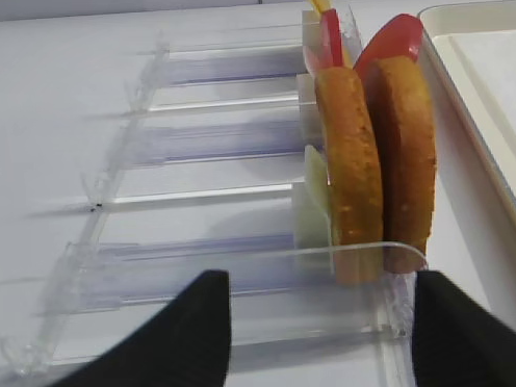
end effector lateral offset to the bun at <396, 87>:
3.1 cm right
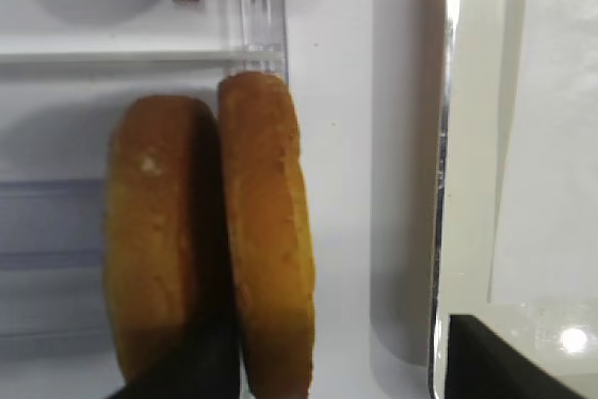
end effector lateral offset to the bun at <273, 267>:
1.6 cm left
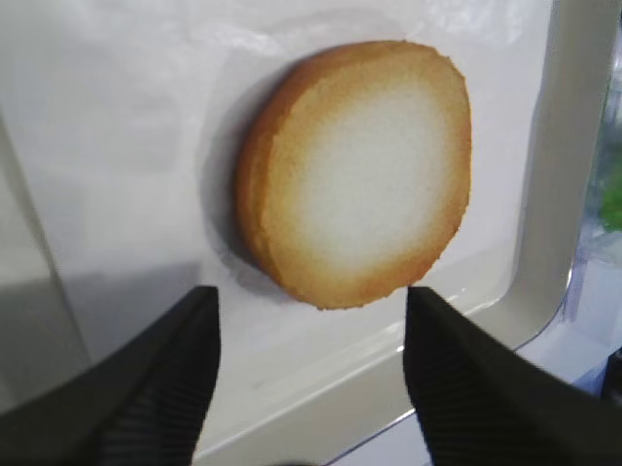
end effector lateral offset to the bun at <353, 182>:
1.3 cm right
